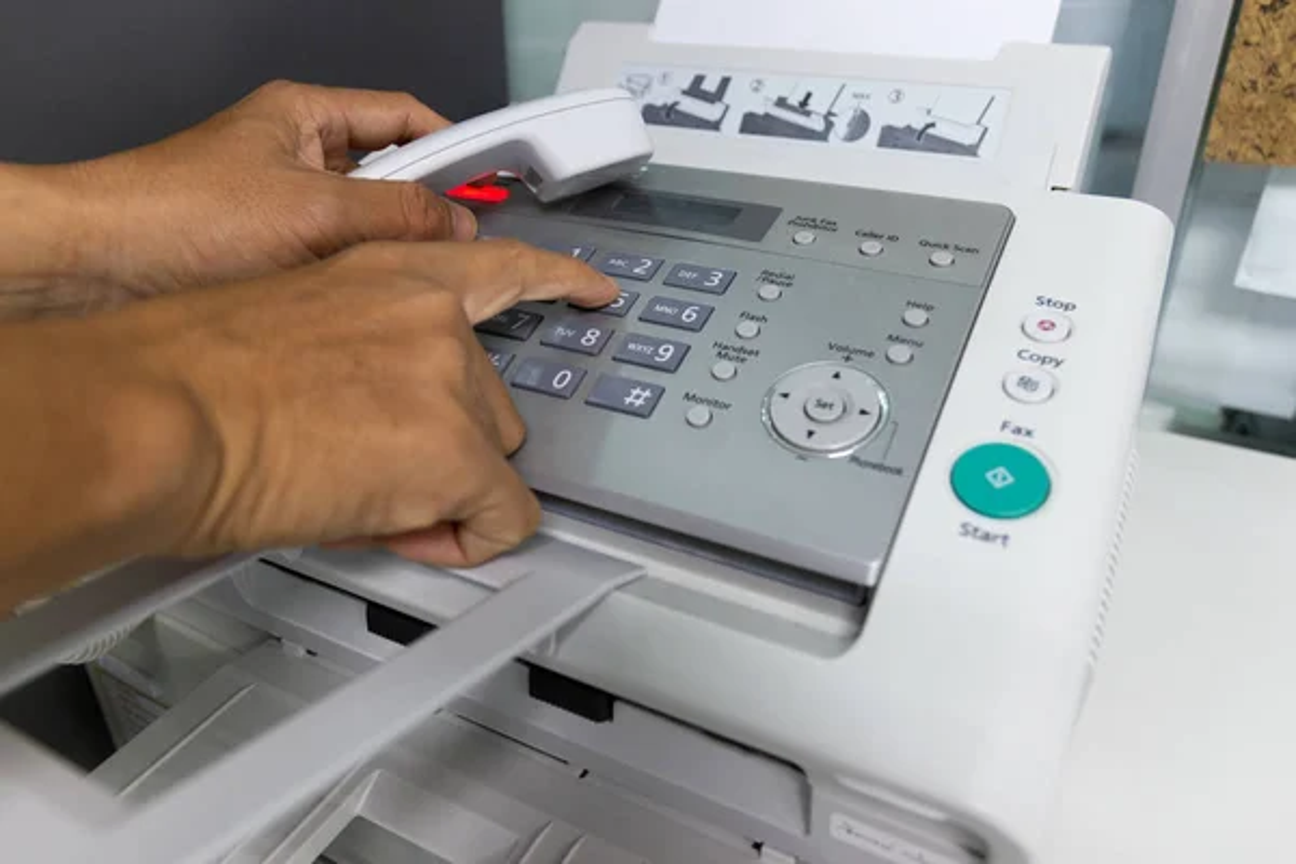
Is it the point at (x=582, y=532) or the telephone handset that's farther from the camera?
=> The more distant is the telephone handset.
I'd like the distance from the camera to the control panel at (x=744, y=361). (Unit: centimetres)
=> Looks like 54.5cm.
In this photo, does the point at (x=649, y=603) lie less than 100cm from the point the shot was taken from?
=> Yes
